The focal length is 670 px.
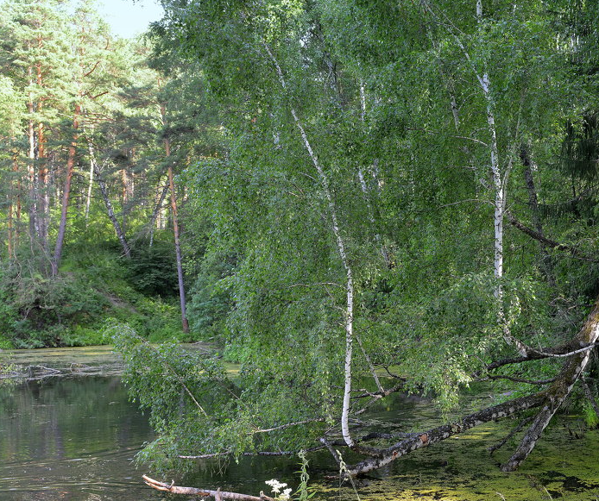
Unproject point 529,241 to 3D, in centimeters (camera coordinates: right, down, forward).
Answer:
(315, -14, 935)

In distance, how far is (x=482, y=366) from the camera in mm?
6869

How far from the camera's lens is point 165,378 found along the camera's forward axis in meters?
8.10

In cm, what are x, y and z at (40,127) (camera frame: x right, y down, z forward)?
(-1169, -558, 2992)

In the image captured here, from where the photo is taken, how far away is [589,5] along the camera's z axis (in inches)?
347

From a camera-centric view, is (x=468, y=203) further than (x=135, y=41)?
No

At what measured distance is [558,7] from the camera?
9495mm

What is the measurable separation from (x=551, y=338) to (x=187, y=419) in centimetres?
476

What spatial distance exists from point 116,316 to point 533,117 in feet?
74.1

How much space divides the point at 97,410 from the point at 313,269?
754cm

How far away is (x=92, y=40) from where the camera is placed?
33483mm

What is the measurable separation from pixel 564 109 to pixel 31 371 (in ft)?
55.5

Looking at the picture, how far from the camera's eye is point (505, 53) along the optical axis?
23.5ft

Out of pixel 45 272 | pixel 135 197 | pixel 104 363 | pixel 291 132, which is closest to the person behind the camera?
pixel 291 132

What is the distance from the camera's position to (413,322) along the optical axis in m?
7.45

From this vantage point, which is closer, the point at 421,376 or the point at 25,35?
the point at 421,376

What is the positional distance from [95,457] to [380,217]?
17.0ft

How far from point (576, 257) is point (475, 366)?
7.72 feet

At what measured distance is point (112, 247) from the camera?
1286 inches

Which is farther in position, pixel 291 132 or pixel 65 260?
pixel 65 260

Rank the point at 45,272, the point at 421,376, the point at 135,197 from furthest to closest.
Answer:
the point at 135,197 → the point at 45,272 → the point at 421,376

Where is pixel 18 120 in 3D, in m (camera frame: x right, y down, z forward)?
(-12.47, -5.78, 29.32)

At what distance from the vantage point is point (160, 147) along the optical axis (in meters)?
27.4
